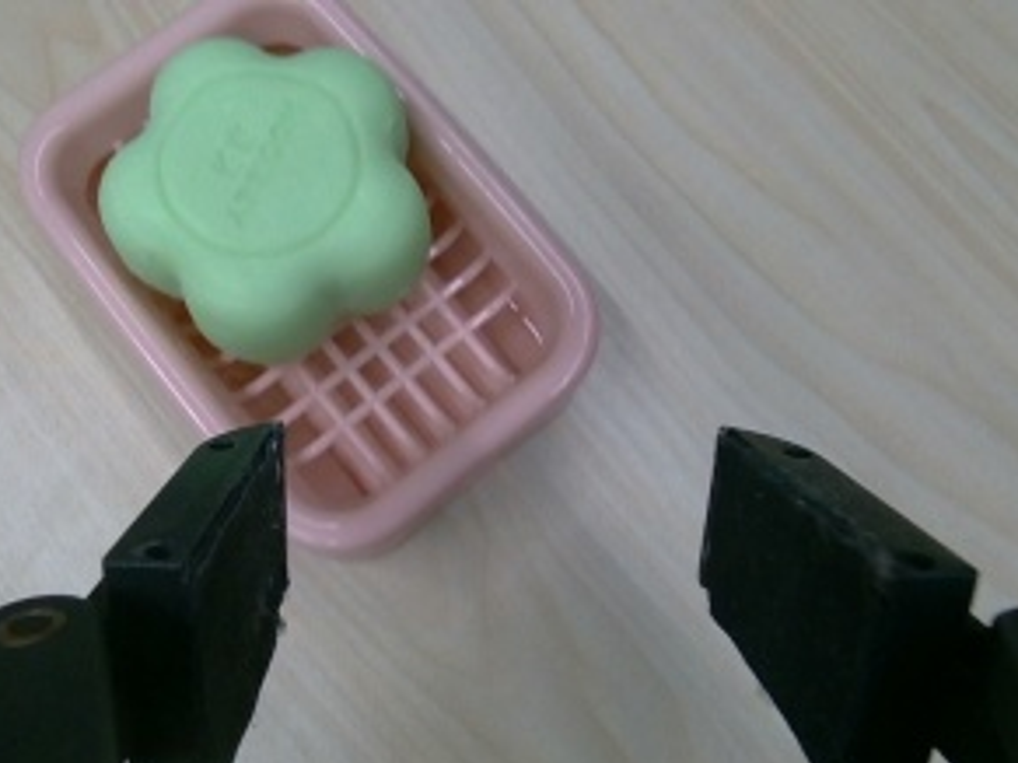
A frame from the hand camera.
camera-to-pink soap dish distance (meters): 0.178
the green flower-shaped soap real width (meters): 0.063
